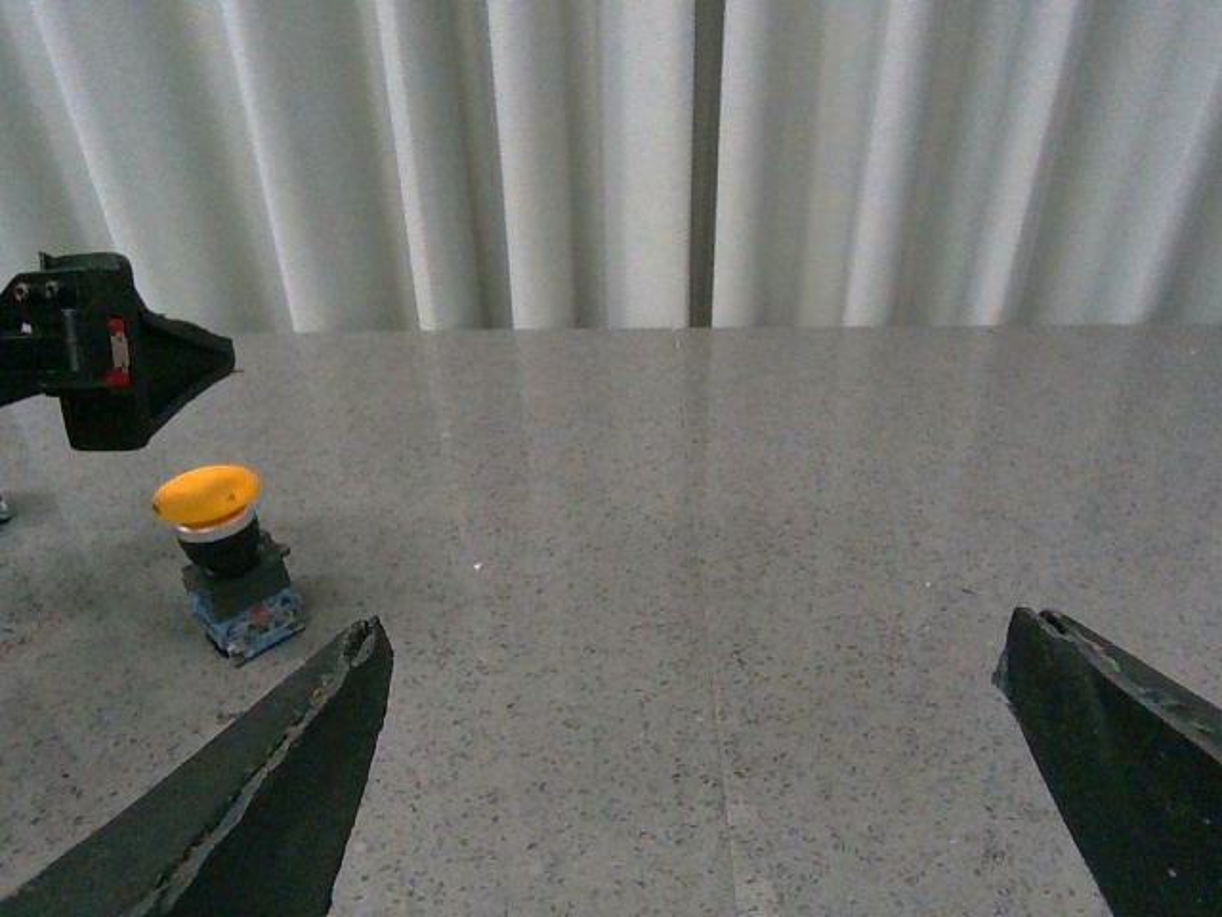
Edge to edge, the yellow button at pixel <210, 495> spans 4 centimeters.
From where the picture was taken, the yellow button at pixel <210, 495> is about 29 centimeters away.
